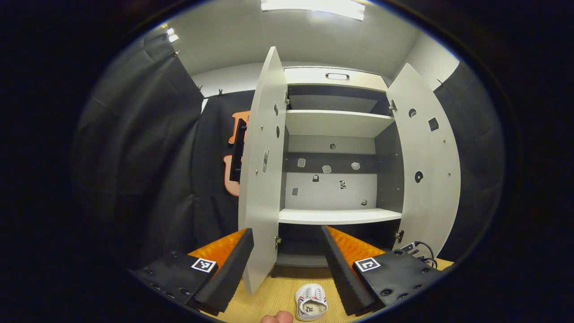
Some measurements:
What's the distance between the surface at (x=384, y=95) and the shoe cabinet at pixel (x=336, y=179)? I need it in cm. Reply in plain English. -> A string stretched from the surface at (x=384, y=95) to the shoe cabinet at pixel (x=336, y=179) would measure 55.4cm.
Tell me how far into the scene the surface at (x=395, y=200) sits, measured from the camera. I need it in cm. Reply in plain English. -> The surface at (x=395, y=200) sits 45.7cm from the camera.
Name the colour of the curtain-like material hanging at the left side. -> Black
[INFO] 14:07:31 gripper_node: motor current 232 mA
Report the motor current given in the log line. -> 232 mA
Please report the distance between the lens and the shoe cabinet at pixel (x=336, y=179). I need it in cm. Reply in plain English. -> The shoe cabinet at pixel (x=336, y=179) sits 71.7cm from the camera.
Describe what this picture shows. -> A wide-angle view shows two gripper jaws facing an open, empty-shelved white cabinet, with a white shoe on the wooden floor in front of it.
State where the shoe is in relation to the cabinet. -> The shoe is on the floor in front of the cabinet.
